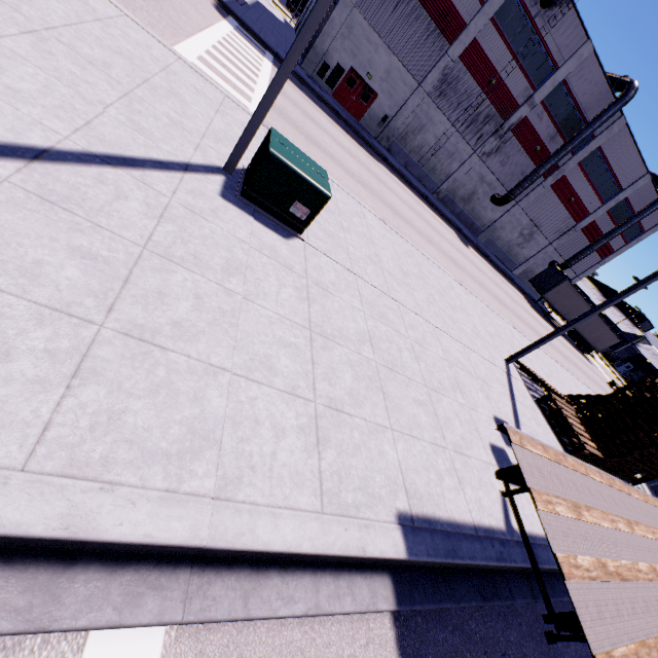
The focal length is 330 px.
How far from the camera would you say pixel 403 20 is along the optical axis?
23.3m

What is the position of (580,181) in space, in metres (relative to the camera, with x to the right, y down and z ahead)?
(25.31, -14.85, 33.12)

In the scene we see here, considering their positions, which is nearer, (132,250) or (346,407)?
(132,250)

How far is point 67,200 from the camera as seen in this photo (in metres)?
3.44

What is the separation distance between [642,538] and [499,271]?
104ft

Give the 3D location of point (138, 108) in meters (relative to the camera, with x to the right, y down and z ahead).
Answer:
(-3.19, -3.69, 5.50)

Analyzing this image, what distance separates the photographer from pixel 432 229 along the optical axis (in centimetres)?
2058

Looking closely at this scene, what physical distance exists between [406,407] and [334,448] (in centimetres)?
201

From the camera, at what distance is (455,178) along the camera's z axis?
104ft

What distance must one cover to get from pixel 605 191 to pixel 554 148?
900 cm

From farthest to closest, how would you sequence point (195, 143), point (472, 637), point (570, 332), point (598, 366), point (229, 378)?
point (598, 366), point (570, 332), point (195, 143), point (472, 637), point (229, 378)

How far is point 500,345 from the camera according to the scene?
12516 millimetres

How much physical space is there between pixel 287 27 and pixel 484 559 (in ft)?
173

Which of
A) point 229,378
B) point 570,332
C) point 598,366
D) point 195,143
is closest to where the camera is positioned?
point 229,378

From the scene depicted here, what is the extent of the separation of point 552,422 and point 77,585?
1270cm

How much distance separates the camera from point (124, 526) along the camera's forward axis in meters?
2.16

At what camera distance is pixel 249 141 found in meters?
5.86

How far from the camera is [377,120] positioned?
27656mm

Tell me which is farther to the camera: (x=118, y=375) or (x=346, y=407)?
(x=346, y=407)

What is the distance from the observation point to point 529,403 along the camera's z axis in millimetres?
10500

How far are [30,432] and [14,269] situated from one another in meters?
1.42

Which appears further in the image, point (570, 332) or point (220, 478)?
point (570, 332)

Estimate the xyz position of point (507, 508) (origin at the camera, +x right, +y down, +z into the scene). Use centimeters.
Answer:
(306, 307, 564)
